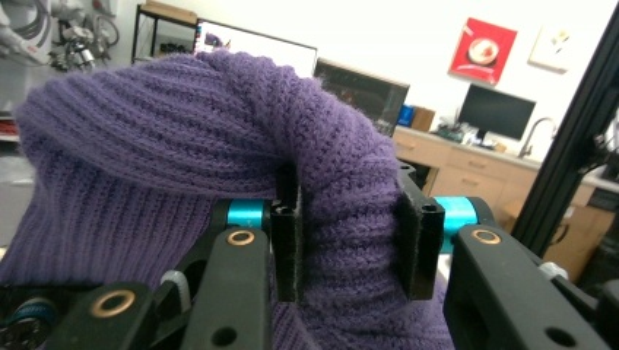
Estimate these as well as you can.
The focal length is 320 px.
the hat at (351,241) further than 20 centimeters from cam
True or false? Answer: False.
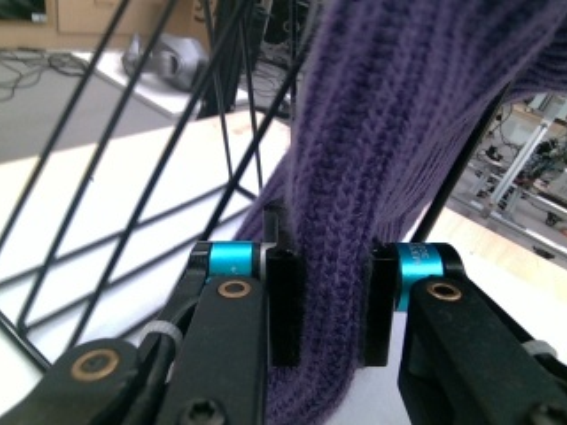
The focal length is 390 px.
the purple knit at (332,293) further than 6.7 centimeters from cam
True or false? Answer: True.
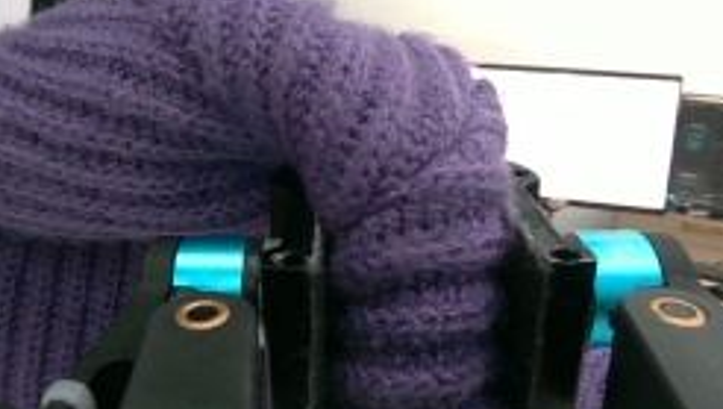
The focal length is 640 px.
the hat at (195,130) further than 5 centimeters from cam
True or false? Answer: True.
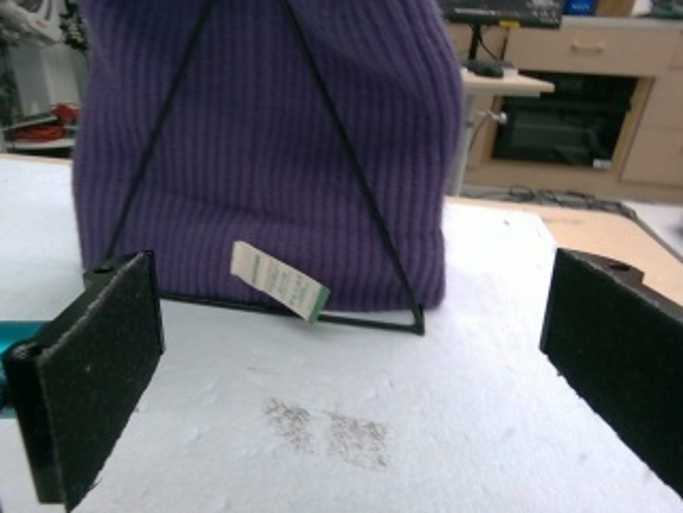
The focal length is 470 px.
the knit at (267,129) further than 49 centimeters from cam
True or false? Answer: False.
